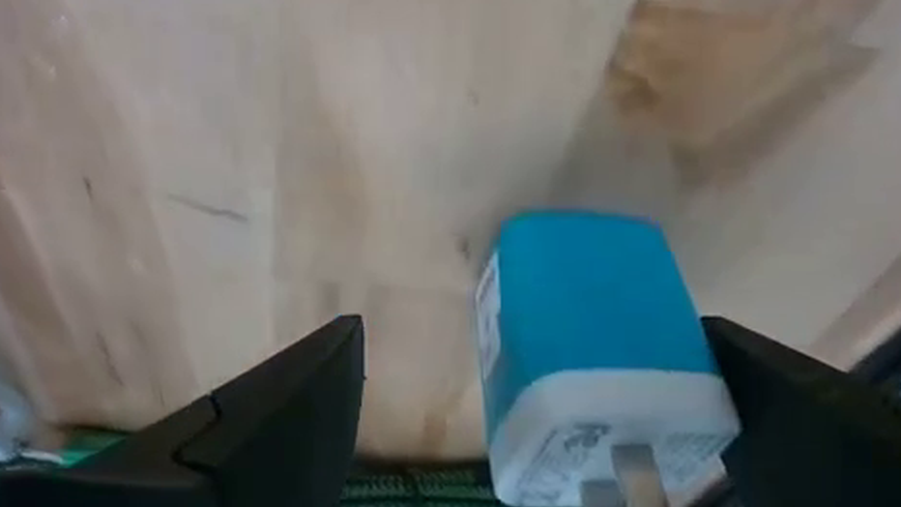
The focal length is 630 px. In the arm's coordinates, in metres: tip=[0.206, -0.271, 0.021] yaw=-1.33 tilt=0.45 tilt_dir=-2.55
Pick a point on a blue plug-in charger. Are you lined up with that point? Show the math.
Blue plug-in charger: pixel (590, 347)
Going straight down, the gripper lands at: (533, 343)
Offset right in the picture ≈ 0.003 m
Offset up in the picture ≈ 0.020 m
Picture right, in the arm's axes = (cos(yaw), sin(yaw)) = (cos(-1.33), sin(-1.33)) = (0.238, -0.971)
Picture up, in the arm's axes = (-sin(yaw), cos(yaw)) = (0.971, 0.238)
Move = offset right * picture right + offset up * picture up = 0.003 * (0.238, -0.971) + 0.020 * (0.971, 0.238) = (0.020, 0.002) m
Target = tip + move = (0.206, -0.271) + (0.020, 0.002) = (0.226, -0.269) m
Length of the move = sqrt(0.020^2 + 0.002^2) = 0.02010 m
Lined up (within 0.02 m)? 0.02010 >= 0.02, so no
